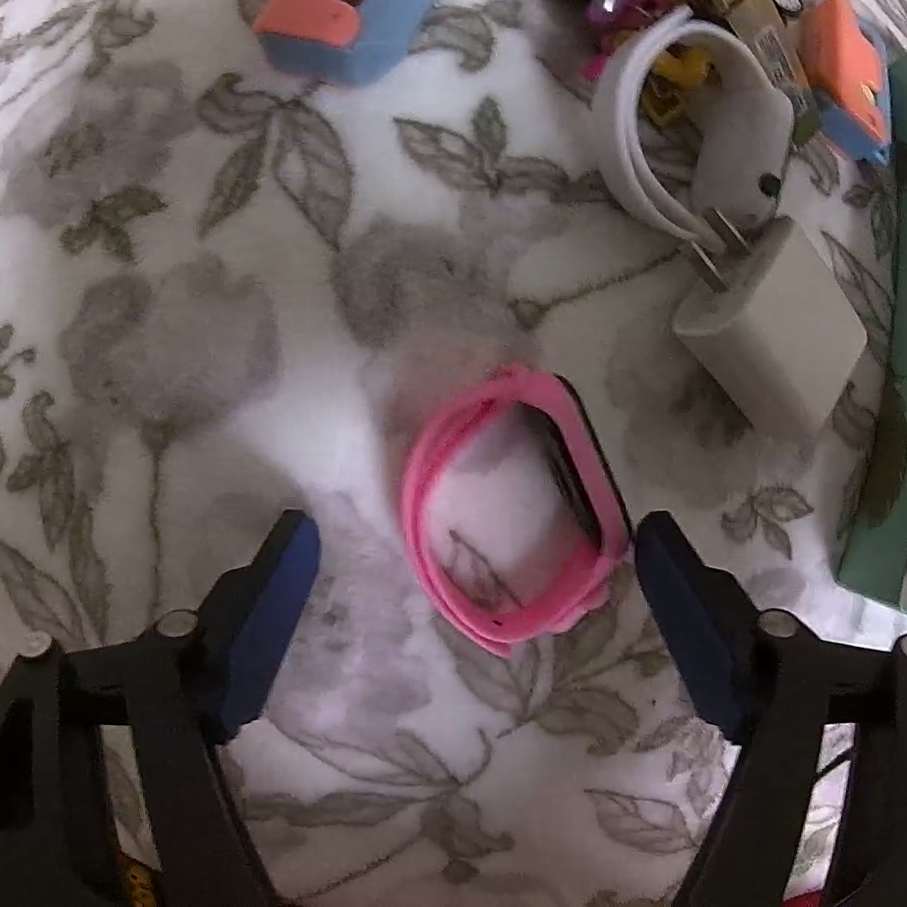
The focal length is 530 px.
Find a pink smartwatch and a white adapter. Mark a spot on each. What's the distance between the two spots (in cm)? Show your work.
Pink smartwatch: at (586, 486), depth ≈ 11.1 cm
White adapter: at (776, 331), depth ≈ 10.6 cm
Difference across the image ≈ 5.6 cm
Depth difference = 11.1 - 10.6 = 0.5 cm
Straight-line distance = sqrt(difference across the image^2 + depth difference^2) = sqrt(5.6^2 + 0.5^2) = 5.6 cm
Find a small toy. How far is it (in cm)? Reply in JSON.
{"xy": [343, 18], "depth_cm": 10.6}
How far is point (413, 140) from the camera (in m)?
0.13
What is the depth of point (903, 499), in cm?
12.1
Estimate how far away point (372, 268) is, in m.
0.12
